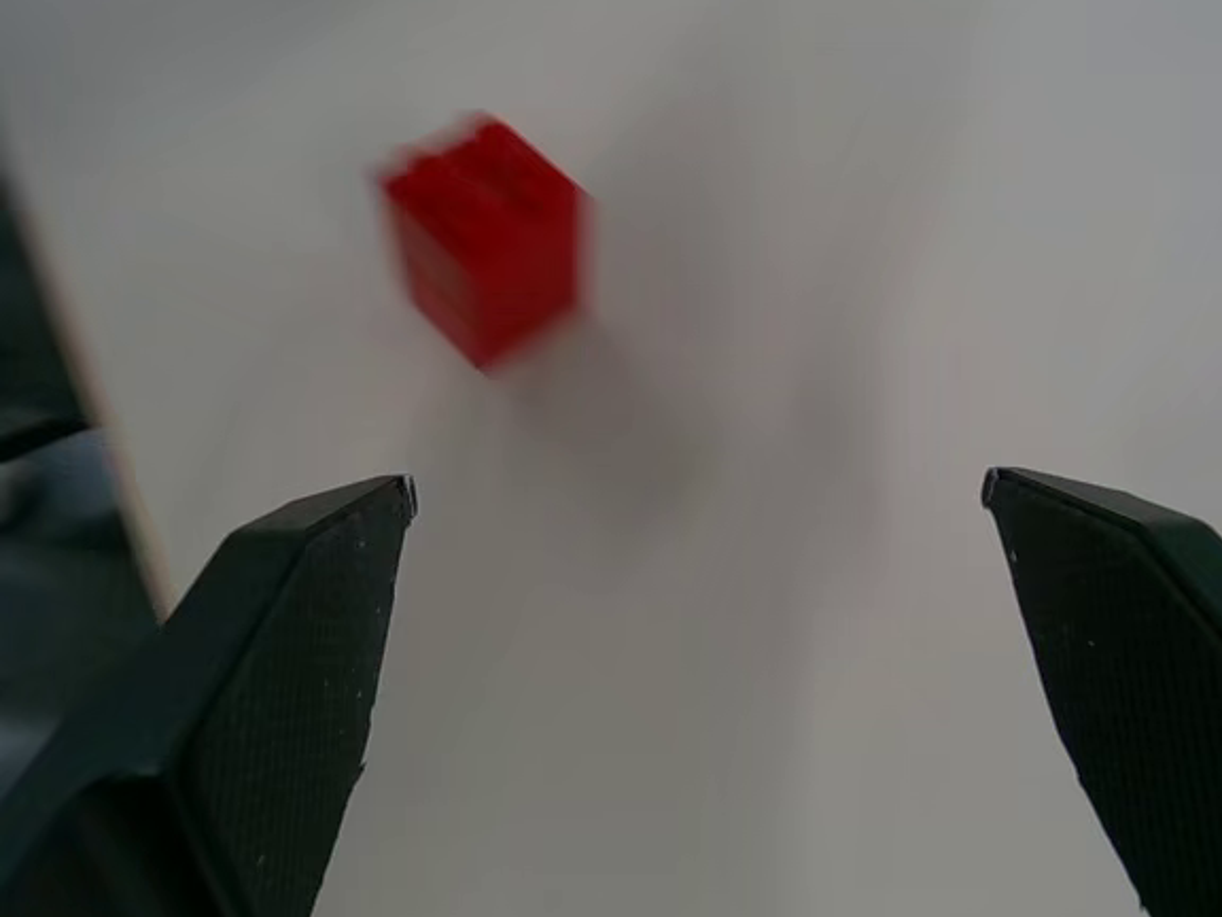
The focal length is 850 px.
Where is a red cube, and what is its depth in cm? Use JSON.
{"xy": [489, 219], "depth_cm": 17.2}
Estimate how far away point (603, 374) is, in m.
0.20
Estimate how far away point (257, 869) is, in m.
0.06
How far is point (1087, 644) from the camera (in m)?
0.08
